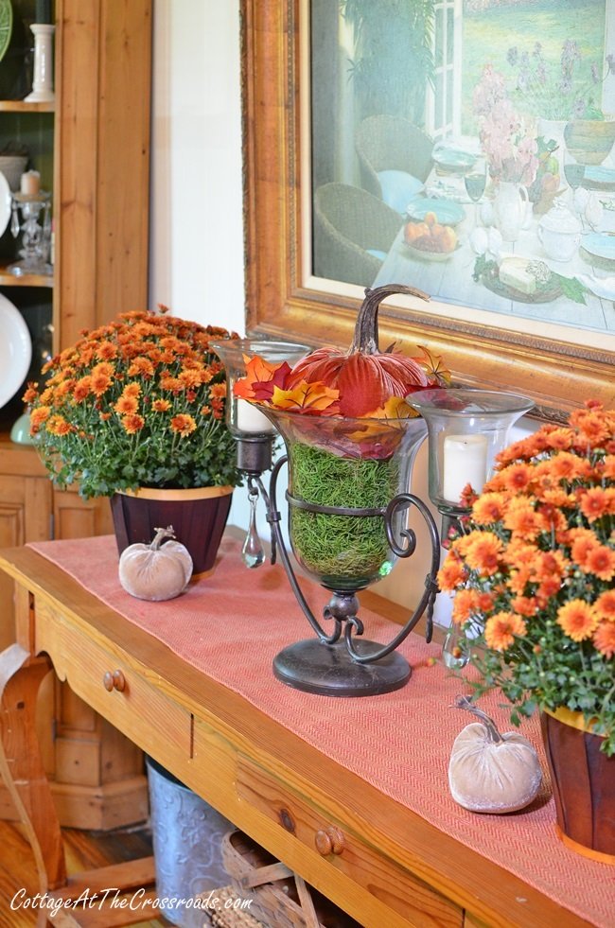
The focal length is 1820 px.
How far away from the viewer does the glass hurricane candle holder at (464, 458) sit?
Depth: 7 ft.

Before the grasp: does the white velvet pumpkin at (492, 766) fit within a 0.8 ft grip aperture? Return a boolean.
true

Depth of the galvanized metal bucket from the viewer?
That's 10 ft.

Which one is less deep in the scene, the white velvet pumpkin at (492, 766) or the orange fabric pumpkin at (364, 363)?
The white velvet pumpkin.

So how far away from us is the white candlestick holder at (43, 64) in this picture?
That's 11 ft.

